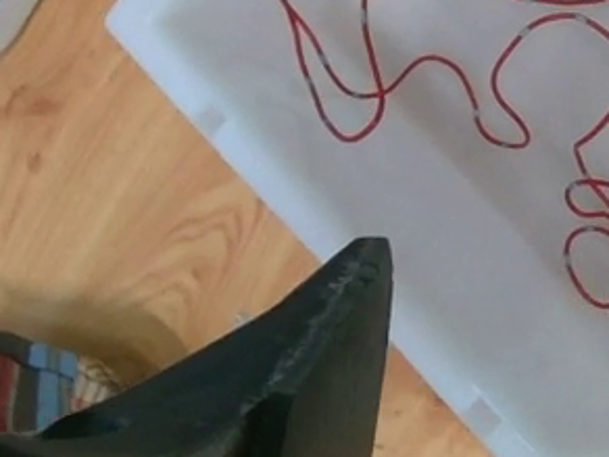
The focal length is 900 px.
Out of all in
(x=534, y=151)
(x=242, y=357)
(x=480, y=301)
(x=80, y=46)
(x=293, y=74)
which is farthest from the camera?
(x=80, y=46)

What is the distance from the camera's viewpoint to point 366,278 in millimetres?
134

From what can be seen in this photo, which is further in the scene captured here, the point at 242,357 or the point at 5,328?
the point at 5,328

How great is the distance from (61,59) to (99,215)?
5.5cm

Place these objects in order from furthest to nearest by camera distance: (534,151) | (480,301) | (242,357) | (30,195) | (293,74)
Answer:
1. (30,195)
2. (534,151)
3. (293,74)
4. (480,301)
5. (242,357)

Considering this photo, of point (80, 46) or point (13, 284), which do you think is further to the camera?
point (13, 284)

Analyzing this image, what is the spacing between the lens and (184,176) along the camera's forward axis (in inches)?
12.34

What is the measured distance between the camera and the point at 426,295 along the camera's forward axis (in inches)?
7.58

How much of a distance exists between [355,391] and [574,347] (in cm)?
10.3

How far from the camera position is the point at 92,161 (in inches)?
13.02

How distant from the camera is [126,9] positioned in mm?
213

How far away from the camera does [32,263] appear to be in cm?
35.3

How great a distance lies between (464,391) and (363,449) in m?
0.057

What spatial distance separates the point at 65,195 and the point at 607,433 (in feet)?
0.707

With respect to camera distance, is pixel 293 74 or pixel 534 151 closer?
pixel 293 74

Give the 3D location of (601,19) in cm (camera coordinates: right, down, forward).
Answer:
(8.0, -5.7, 23.3)

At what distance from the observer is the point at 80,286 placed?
345mm

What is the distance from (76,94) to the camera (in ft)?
1.077

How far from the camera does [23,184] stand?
34.7 cm

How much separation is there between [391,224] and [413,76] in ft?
0.246

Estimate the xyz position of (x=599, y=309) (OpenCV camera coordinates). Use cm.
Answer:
(8.2, 2.3, 24.4)

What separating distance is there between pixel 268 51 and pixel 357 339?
4.51 inches

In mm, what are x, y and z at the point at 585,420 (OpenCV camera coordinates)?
(61, 42, 191)
